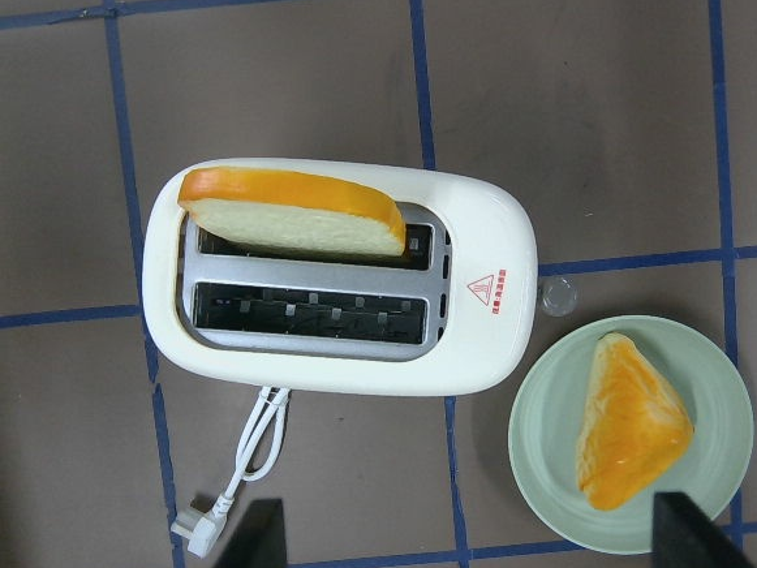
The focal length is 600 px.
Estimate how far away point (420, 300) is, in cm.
34.1
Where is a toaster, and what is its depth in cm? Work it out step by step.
Pixel: (433, 321)
Edges: (144, 263), (535, 292)
Span in pixels = sqrt((535 - 144)^2 + (292 - 263)^2) = 392 px
Actual span ≈ 21.7 cm
Distance from the camera = focal length * actual span / span in pixels = 600 * 21.7 / 392 = 33.2 cm
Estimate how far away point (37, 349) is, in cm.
50.3
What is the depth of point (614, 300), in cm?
50.2
